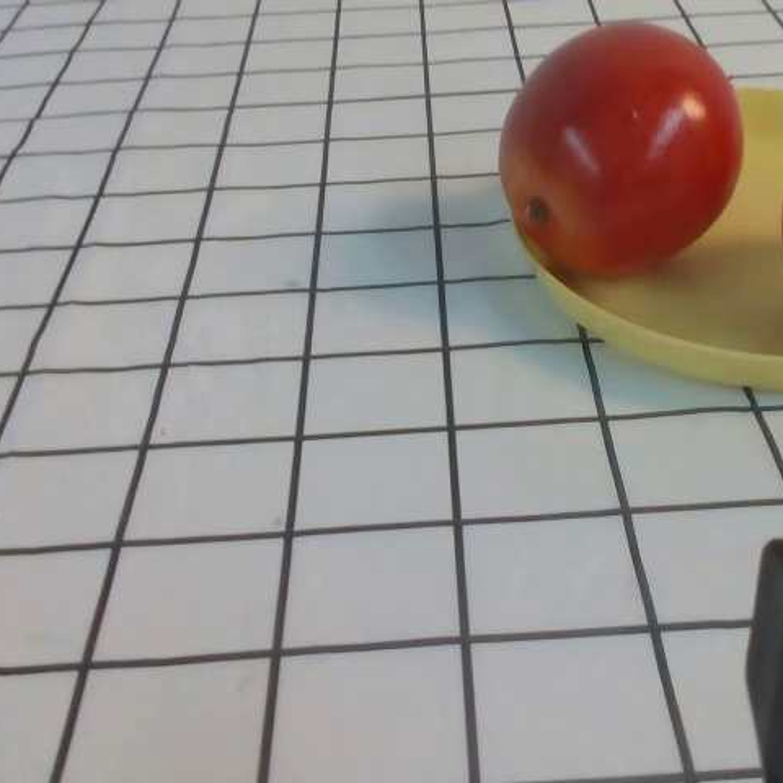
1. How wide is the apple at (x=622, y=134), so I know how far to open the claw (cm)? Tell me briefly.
8.0 centimetres
